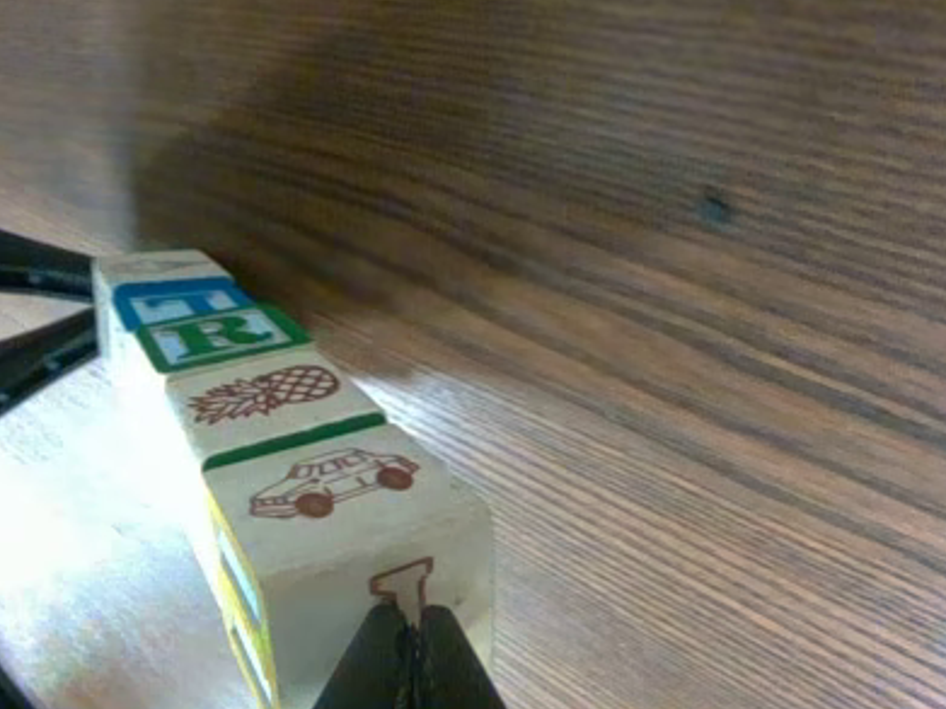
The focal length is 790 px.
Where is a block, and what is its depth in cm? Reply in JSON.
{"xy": [274, 402], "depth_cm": 12.6}
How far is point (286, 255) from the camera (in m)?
0.199
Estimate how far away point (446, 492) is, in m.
0.099
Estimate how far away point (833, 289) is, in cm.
11.9
